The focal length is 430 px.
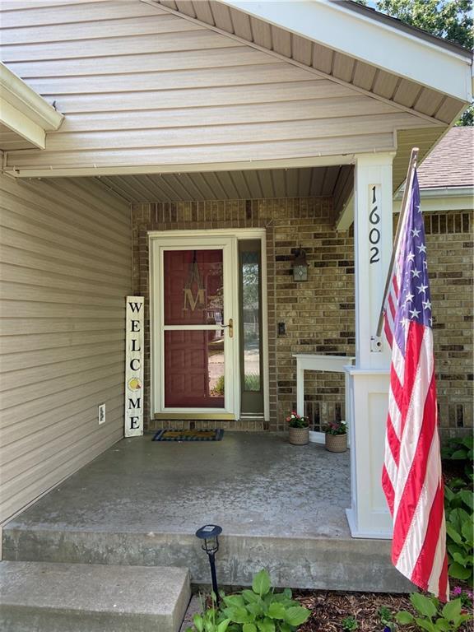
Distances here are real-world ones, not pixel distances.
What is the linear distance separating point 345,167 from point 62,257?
230 centimetres

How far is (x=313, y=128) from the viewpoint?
2457 mm

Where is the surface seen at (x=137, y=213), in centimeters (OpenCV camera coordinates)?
(-107, -109, 454)

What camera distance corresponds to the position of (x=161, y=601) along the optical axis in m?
2.04

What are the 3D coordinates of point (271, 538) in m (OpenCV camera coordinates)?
(0.19, 1.20, 2.30)

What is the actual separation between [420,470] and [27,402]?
7.69 ft

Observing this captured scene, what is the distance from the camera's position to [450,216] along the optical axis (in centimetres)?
427

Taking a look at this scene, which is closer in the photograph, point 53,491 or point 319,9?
point 319,9

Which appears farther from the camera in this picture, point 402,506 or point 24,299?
point 24,299

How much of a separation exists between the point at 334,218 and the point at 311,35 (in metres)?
2.20

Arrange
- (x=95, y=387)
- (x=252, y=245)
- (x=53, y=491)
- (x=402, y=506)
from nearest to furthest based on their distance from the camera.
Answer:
(x=402, y=506)
(x=53, y=491)
(x=95, y=387)
(x=252, y=245)

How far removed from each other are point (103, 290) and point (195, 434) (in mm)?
1690

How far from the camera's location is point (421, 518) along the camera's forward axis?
1.79 metres

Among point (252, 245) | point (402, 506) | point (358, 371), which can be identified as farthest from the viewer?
point (252, 245)

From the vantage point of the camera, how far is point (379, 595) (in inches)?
89.5

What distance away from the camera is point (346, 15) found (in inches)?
83.1

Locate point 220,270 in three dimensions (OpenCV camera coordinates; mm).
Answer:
(-171, -487, 4535)

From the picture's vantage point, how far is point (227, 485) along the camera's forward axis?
9.84 ft

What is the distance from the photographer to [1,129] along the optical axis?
236 centimetres

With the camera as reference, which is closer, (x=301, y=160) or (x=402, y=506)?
(x=402, y=506)

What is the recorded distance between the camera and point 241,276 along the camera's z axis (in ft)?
15.0

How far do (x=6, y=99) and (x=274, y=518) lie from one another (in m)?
2.72

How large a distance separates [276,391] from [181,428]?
1.08m
